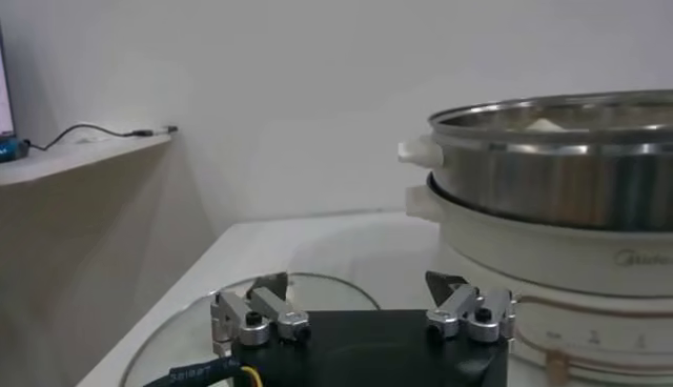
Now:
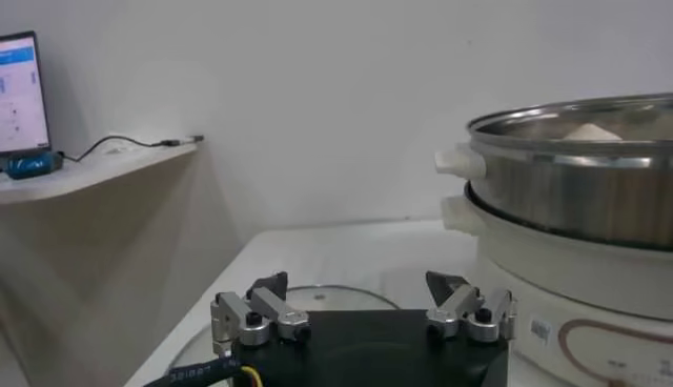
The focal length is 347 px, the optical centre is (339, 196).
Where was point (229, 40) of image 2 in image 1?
[204, 31]
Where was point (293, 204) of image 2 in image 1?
[268, 196]
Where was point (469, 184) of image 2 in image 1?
[431, 175]
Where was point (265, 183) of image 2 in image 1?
[240, 174]
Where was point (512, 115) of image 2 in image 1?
[472, 110]
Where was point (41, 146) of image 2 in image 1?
[5, 134]
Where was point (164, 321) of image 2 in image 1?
[137, 313]
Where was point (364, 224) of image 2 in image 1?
[337, 215]
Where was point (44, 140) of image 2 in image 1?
[9, 128]
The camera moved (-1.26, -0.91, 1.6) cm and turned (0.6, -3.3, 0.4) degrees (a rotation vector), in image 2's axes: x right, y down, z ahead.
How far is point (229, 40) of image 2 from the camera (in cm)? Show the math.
Same point in image 1: (204, 31)
Lens distortion: small
With the camera's turn undone = (204, 31) rotated by (-0.6, 3.3, -0.4) degrees = (226, 40)
Disparity in x = 226 - 229 = -3 px, too small to triangulate
Depth by eye ≈ 66.4 cm
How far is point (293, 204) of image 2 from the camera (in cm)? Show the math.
Same point in image 1: (268, 196)
Lens distortion: small
With the camera's turn undone = (268, 196) rotated by (-0.6, 3.3, -0.4) degrees = (289, 200)
Disparity in x = 289 - 293 = -4 px, too small to triangulate
Depth by eye ≈ 74.5 cm
